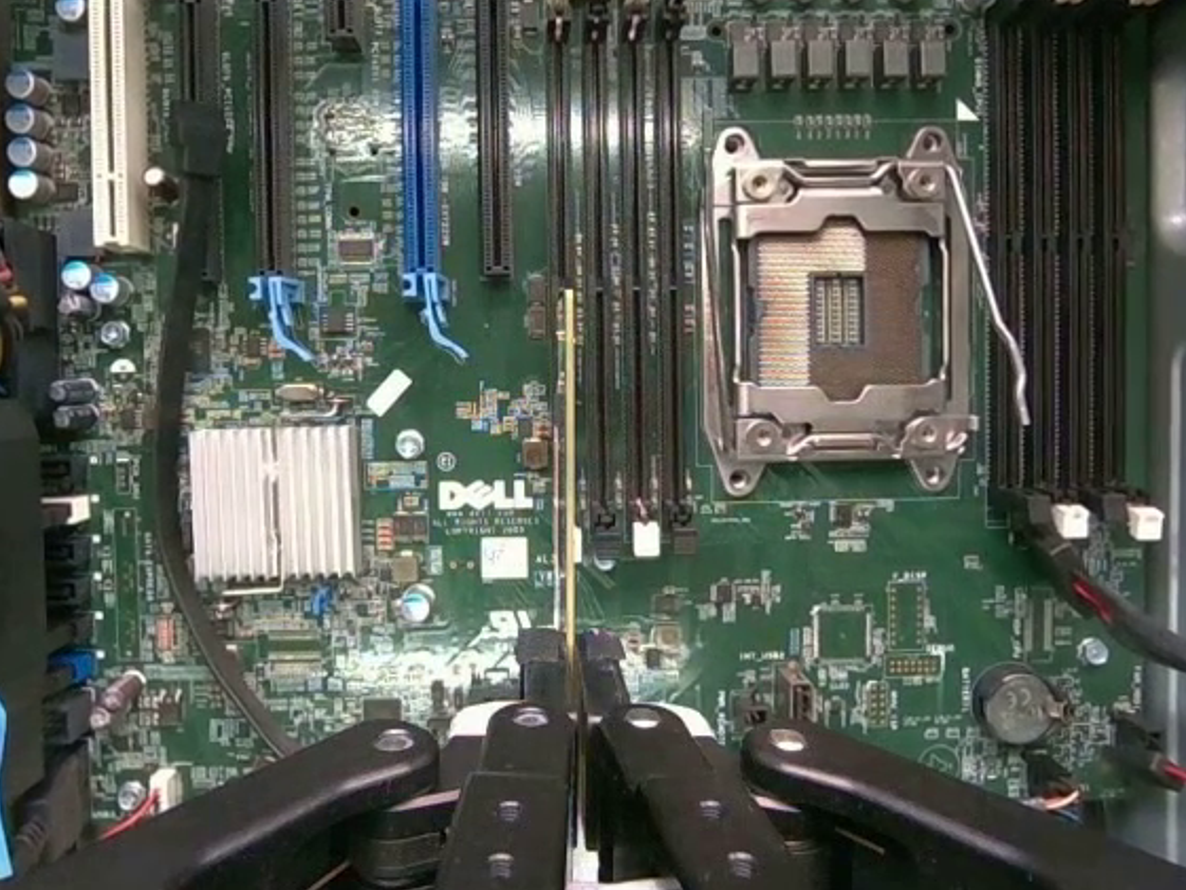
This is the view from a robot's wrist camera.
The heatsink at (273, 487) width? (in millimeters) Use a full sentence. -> Width-wise, the heatsink at (273, 487) comes in at 45 millimeters.
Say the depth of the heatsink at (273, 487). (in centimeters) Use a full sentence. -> In camera coordinates, the heatsink at (273, 487) has a depth of 22.9 centimeters.
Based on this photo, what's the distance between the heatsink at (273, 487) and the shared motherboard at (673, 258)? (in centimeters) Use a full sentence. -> Measured point to point, the heatsink at (273, 487) and the shared motherboard at (673, 258) are 12.8 centimeters apart.
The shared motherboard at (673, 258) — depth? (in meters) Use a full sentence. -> The shared motherboard at (673, 258) is at a depth of 0.234 meters.
